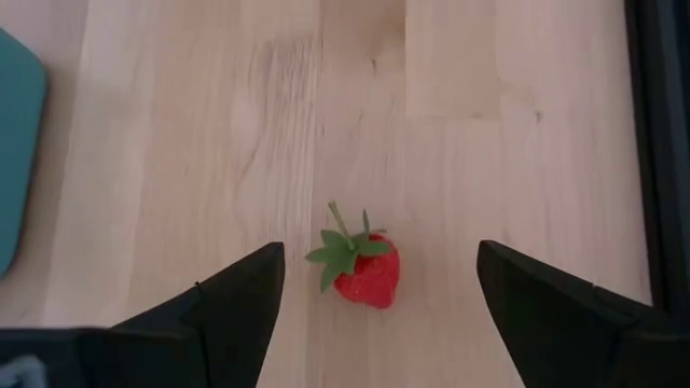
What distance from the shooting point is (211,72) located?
193 mm

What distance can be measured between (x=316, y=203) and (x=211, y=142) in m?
0.07

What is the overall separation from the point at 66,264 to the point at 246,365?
0.17m

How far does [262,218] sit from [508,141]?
130 mm

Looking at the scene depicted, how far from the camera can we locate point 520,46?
0.18m

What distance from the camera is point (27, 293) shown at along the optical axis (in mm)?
182

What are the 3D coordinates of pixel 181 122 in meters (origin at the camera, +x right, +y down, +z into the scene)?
(-0.090, -0.040, 0.190)

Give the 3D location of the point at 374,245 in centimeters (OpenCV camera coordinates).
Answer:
(1.1, 2.0, 14.0)

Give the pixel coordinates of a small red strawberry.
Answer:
(367,273)

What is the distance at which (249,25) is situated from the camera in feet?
0.64

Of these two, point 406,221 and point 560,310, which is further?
point 406,221

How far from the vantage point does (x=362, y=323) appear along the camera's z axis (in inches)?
6.56

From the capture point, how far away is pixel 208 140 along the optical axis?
7.38 inches

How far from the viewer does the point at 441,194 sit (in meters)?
0.17

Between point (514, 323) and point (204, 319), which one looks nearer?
point (204, 319)

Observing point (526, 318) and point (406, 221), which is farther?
point (406, 221)

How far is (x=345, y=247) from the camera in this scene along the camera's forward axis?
0.481 feet

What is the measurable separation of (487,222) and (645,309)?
10.7 centimetres
